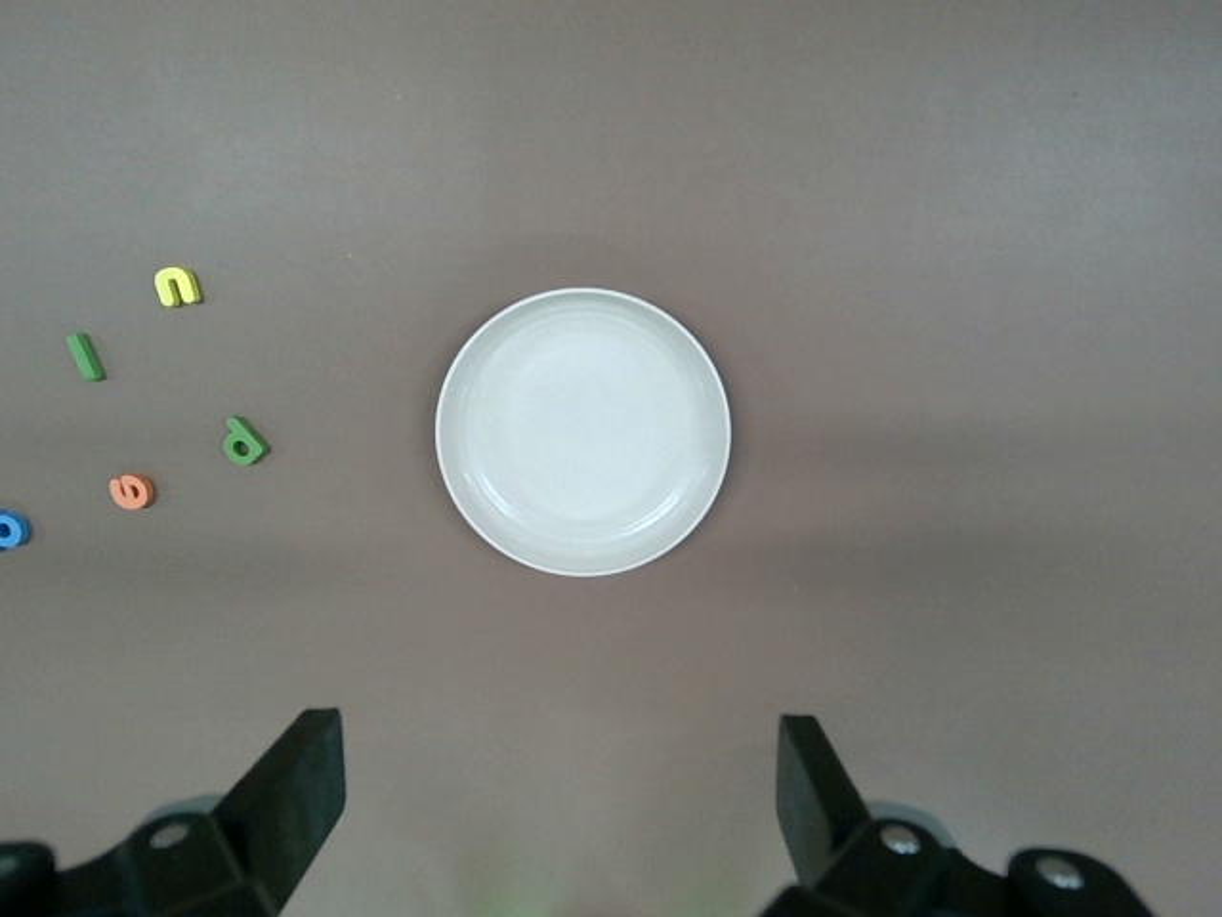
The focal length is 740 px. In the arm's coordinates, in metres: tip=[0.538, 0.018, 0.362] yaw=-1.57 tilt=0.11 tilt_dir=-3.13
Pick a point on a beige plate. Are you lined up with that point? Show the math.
Beige plate: at (583, 432)
Going straight down, the gripper lands at: (594, 430)
Offset right in the picture ≈ -0.008 m
Offset up in the picture ≈ -0.002 m
Picture right, in the arm's axes = (cos(yaw), sin(yaw)) = (cos(-1.57), sin(-1.57)) = (0.001, -1.000)
Picture up, in the arm's axes = (-sin(yaw), cos(yaw)) = (1.000, 0.001)
Move = offset right × picture right + offset up × picture up = -0.008 × (0.001, -1.000) + (-0.002) × (1.000, 0.001) = (-0.002, 0.008) m
New position = tip + move = (0.538, 0.018) + (-0.002, 0.008) = (0.536, 0.026) m
Distance to move = √((-0.002)² + 0.008²) = 0.008 m
Lined up (within 0.02 m)? 0.008 < 0.02, so yes
